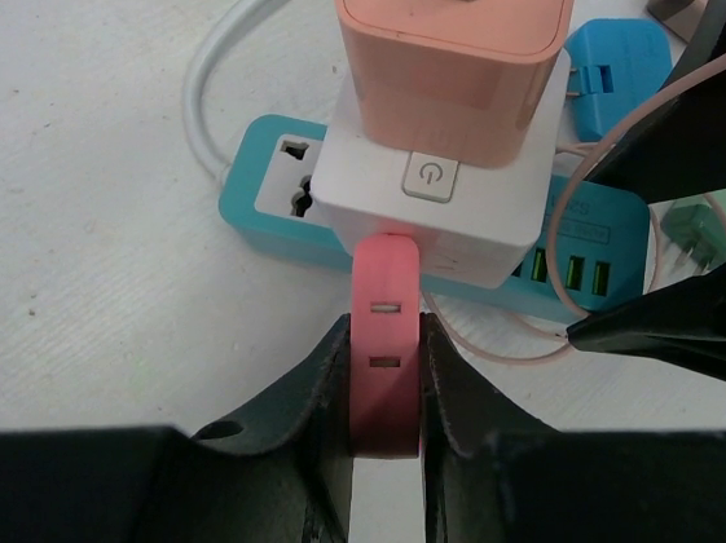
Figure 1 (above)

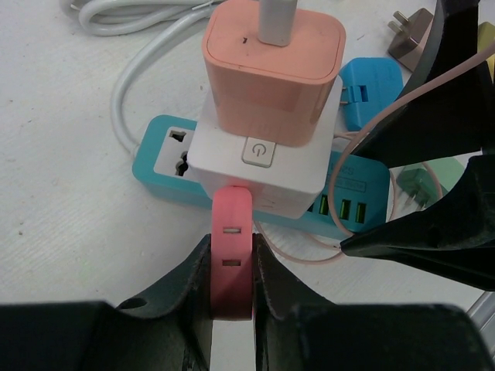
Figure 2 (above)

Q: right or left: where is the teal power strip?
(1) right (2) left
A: 1
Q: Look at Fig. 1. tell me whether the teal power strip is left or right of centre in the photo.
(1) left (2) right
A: 2
